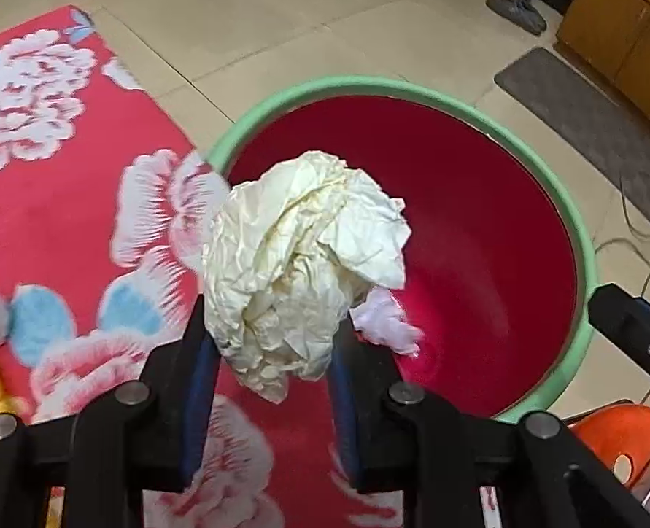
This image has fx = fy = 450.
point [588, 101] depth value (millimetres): 1335
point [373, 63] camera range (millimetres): 1171
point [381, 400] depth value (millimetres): 81
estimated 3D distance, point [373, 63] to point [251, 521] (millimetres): 1228
